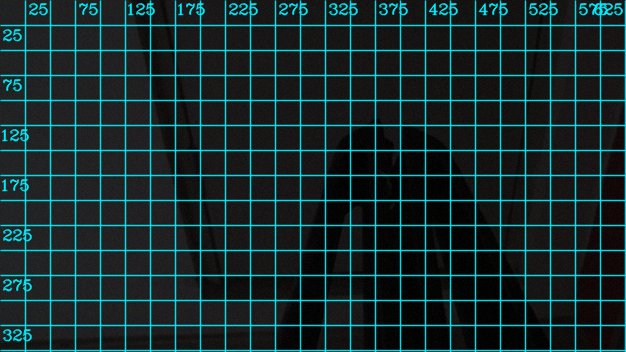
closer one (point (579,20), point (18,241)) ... point (579,20)
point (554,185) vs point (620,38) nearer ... point (620,38)
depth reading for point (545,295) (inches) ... 48.5
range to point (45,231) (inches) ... 45.1
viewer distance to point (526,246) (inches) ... 46.6
